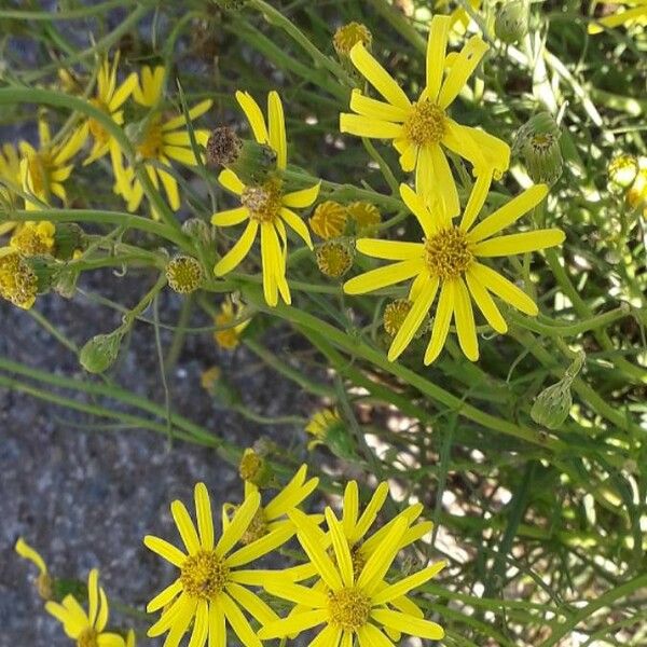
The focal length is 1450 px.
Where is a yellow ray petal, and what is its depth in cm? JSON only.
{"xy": [519, 243], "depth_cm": 16.2}
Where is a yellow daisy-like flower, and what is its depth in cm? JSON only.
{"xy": [265, 205], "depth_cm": 17.2}
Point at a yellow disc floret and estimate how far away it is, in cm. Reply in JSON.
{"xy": [448, 253], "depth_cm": 16.7}
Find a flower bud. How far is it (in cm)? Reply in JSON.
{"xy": [556, 398], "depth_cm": 16.5}
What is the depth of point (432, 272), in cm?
16.7
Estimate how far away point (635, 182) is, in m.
0.185
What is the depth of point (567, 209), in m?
0.212
